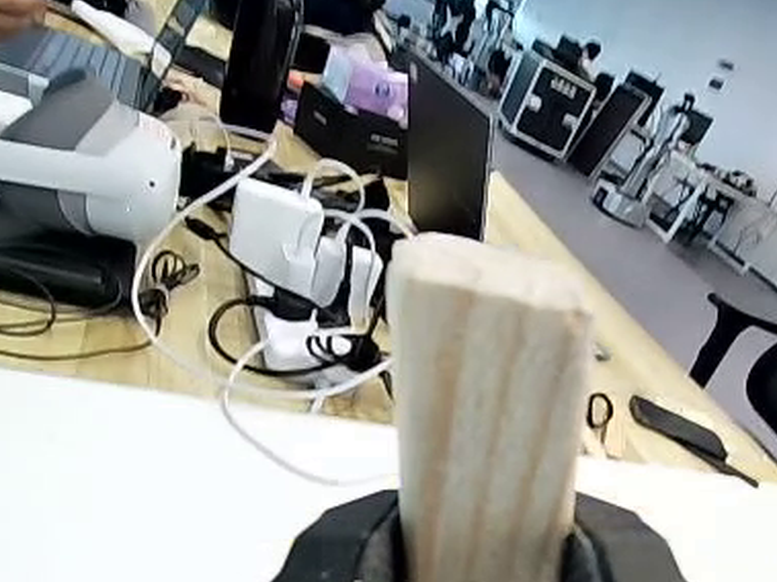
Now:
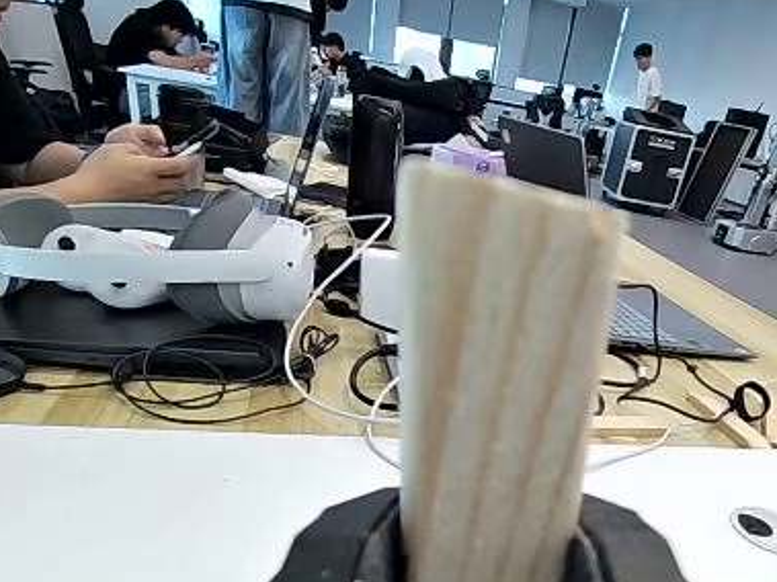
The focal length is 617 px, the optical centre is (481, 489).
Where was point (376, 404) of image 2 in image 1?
[238, 365]
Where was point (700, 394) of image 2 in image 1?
hidden
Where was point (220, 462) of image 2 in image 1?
[45, 414]
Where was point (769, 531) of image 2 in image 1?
hidden
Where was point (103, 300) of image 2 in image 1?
out of view
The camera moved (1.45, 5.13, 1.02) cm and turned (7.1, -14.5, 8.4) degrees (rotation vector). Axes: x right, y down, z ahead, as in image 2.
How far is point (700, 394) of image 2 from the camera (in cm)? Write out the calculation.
In image 1: hidden, so can't triangulate
Depth by eye ≈ 67.3 cm
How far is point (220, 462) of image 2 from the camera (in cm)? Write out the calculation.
In image 1: (45, 414)
Lens distortion: small
Corrected for the turn = (45, 414) rotated by (-7.1, 14.5, -8.4) degrees = (247, 541)
Disparity in y = 541 − 462 = 79 px
Pixels from centre = 541 − 489 = 52 px
Depth = (focal length × move down − pixels from centre × move ahead) / disparity = (617 × 5.13 − 52 × 1.02) / 79 = (3165.21 − 53.04) / 79 = 3112.17 / 79 = 39.4 cm
